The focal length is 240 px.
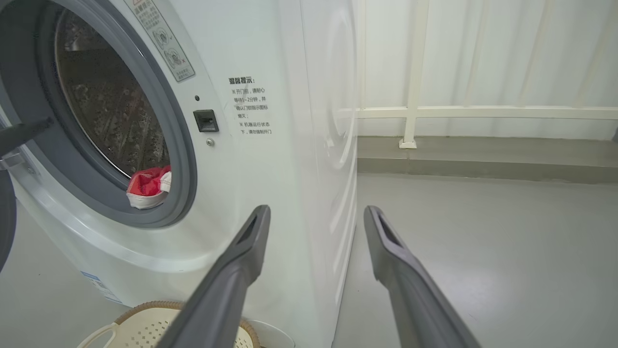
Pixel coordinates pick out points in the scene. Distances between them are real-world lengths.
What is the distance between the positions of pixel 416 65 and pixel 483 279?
0.701 meters

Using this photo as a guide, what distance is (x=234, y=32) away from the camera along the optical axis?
0.164 meters

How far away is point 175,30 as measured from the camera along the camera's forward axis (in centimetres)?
19.2

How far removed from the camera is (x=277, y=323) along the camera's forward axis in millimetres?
362

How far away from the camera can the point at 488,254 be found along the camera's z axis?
1.920ft

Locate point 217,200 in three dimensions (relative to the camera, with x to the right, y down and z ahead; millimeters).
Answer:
(-108, 34, 286)

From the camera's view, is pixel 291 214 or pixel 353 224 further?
pixel 353 224

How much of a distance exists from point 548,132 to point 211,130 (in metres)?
1.248

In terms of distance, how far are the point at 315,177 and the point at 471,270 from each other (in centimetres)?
54.0

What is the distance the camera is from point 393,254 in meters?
0.073

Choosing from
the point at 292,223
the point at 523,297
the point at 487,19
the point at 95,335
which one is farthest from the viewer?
the point at 487,19

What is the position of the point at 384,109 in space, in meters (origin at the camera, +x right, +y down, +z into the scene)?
(0.308, -0.251, 0.935)

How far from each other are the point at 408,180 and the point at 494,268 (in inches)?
16.58

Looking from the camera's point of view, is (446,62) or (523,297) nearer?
(523,297)

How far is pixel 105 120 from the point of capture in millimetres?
470

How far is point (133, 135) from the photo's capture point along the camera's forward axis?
53.1 cm

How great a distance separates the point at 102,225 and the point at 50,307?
47.7cm

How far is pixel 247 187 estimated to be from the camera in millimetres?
236

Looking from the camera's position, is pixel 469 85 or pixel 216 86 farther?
pixel 469 85

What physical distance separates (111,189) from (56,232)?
0.182 metres

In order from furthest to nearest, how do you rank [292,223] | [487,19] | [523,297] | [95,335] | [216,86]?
[487,19] > [523,297] > [95,335] > [292,223] > [216,86]

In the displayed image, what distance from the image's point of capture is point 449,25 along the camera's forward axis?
80.6cm

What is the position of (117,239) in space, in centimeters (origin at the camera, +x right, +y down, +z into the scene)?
(-34.1, 11.9, 41.2)
